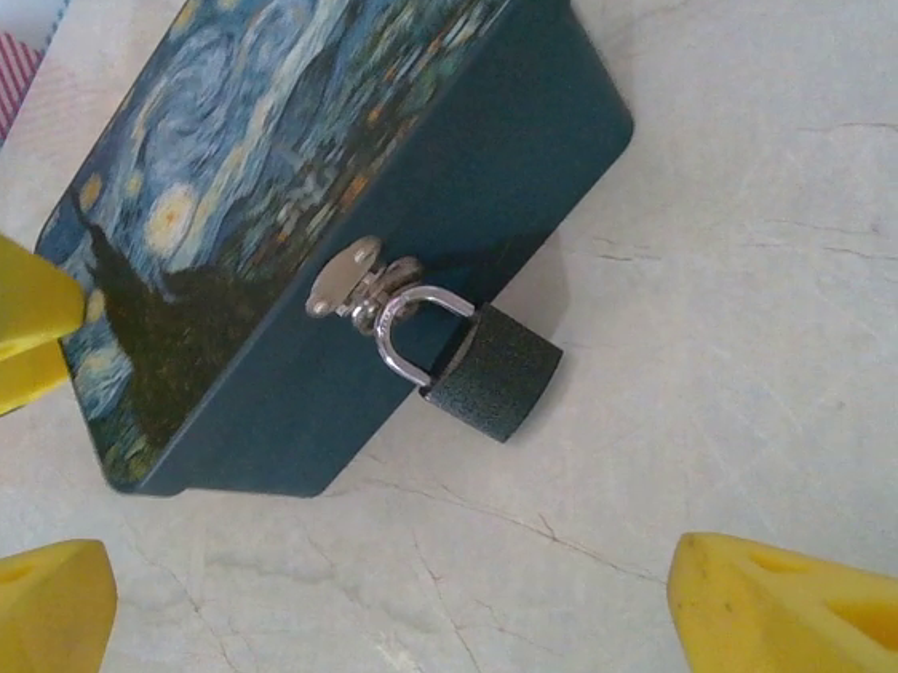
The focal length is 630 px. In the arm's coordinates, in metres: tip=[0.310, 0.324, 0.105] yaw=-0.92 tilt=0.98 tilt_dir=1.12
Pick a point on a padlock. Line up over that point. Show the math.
Padlock: pixel (497, 376)
Spot straight below the gripper: (585, 570)
Gap right in the image ≈ -0.008 m
Gap up in the image ≈ 0.047 m
Image right, in the arm's axes = (cos(yaw), sin(yaw)) = (cos(-0.92), sin(-0.92)) = (0.606, -0.796)
Image up, in the arm's axes = (-sin(yaw), cos(yaw)) = (0.796, 0.606)
Move = gap right * image right + gap up * image up = -0.008 * (0.606, -0.796) + 0.047 * (0.796, 0.606) = (0.033, 0.035) m
Target = tip + move = (0.310, 0.324) + (0.033, 0.035) = (0.343, 0.359) m
Distance to move = sqrt(0.033^2 + 0.035^2) = 0.048 m
Already lined up (within 0.02 m)? 0.048 >= 0.02, so no
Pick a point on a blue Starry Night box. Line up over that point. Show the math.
Blue Starry Night box: pixel (309, 139)
Spot straight below the gripper: (585, 570)
Gap right in the image ≈ -0.029 m
Gap up in the image ≈ 0.099 m
Image right, in the arm's axes = (cos(yaw), sin(yaw)) = (cos(-0.92), sin(-0.92)) = (0.606, -0.796)
Image up, in the arm's axes = (-sin(yaw), cos(yaw)) = (0.796, 0.606)
Move = gap right * image right + gap up * image up = -0.029 * (0.606, -0.796) + 0.099 * (0.796, 0.606) = (0.061, 0.083) m
Target = tip + move = (0.310, 0.324) + (0.061, 0.083) = (0.371, 0.407) m
Distance to move = sqrt(0.061^2 + 0.083^2) = 0.103 m
Already lined up (within 0.02 m)? 0.103 >= 0.02, so no
